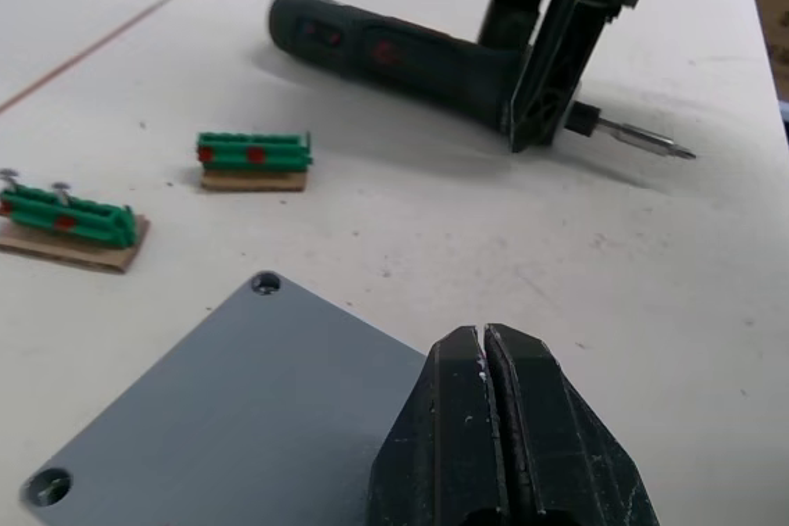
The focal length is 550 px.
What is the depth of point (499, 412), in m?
0.07
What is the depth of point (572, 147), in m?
0.29
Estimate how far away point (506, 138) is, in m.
0.29
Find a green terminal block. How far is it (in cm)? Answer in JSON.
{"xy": [57, 213], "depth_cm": 20.0}
